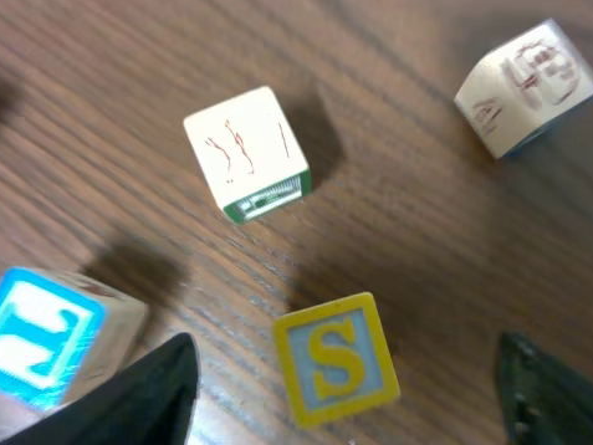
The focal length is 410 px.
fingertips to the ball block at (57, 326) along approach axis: 1.5cm
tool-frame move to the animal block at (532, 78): right by 6.4cm, up by 5.8cm and forward by 6.9cm
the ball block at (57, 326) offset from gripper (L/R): left by 7.7cm
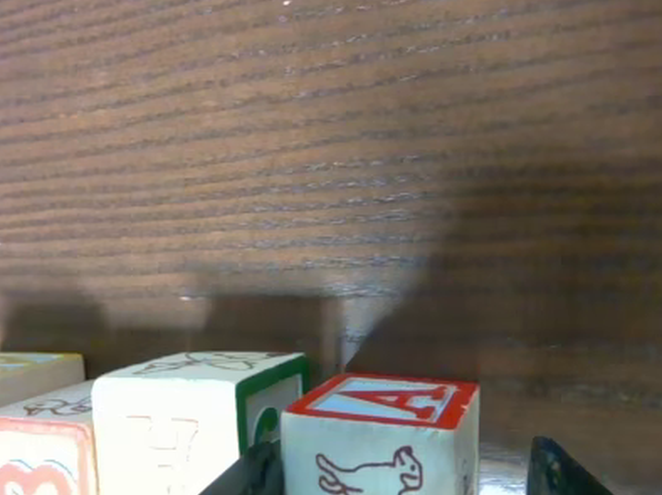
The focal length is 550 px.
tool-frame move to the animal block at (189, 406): left by 3.5cm, up by 1.4cm and forward by 0.4cm
